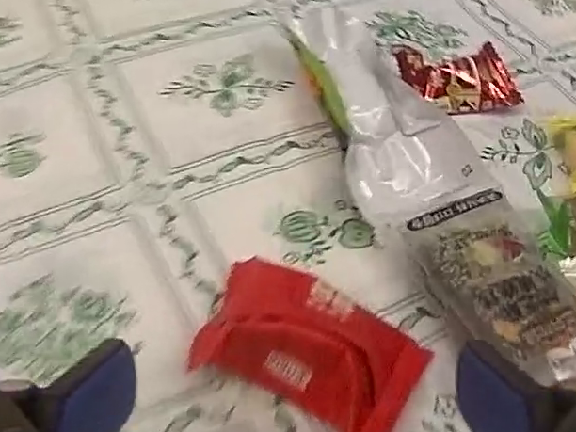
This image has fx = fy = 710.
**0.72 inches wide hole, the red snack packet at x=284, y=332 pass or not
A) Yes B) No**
B

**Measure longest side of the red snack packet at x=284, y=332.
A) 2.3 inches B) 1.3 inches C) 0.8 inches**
A

